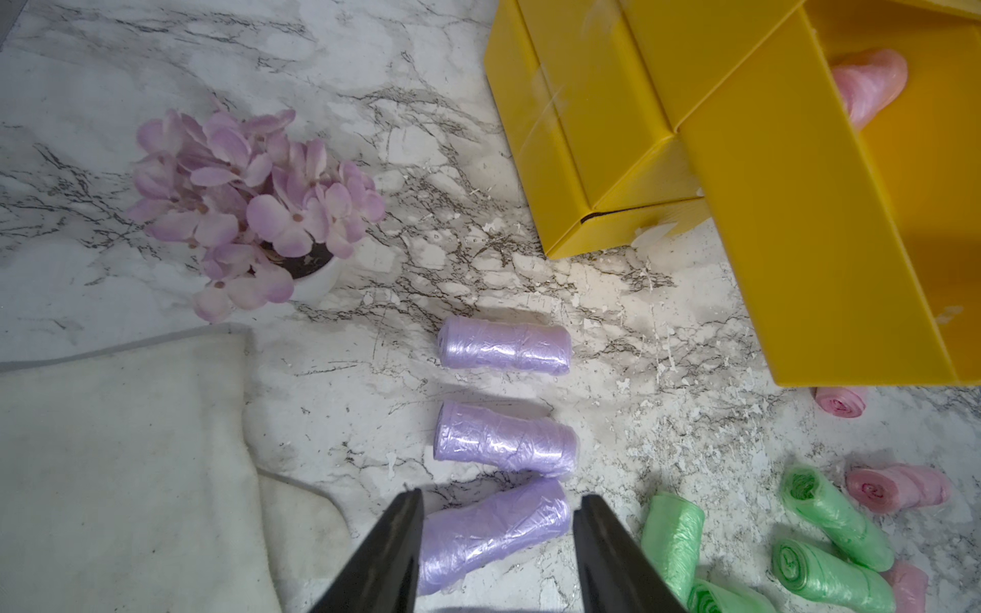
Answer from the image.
With respect to the fingers, the small purple flower pot at column 254, row 212 is located on the left.
In the gripper's camera frame, the direction toward the small purple flower pot at column 254, row 212 is up.
The along-axis distance from the fingertips to the small purple flower pot at column 254, row 212 works out to 8.8 centimeters.
